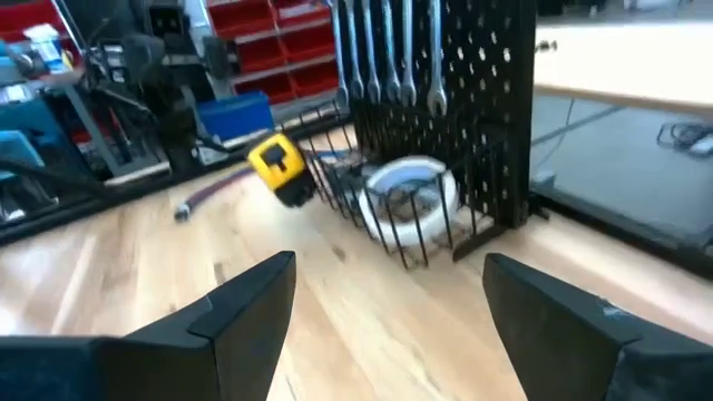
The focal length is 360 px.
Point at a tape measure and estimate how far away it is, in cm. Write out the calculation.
Position in the image: (275, 159)
Opposite edges: (261, 142), (309, 199)
Size in pixels = sqrt((309 - 261)^2 + (199 - 142)^2) = 75 px
Actual size ≈ 8.6 cm
Distance from the camera = focal length * actual size / size in pixels = 360 * 8.6 / 75 = 41.3 cm
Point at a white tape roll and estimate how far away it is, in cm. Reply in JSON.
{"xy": [412, 168], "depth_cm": 39.4}
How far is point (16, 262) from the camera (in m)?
0.546
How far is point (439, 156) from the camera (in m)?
0.408
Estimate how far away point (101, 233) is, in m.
0.576
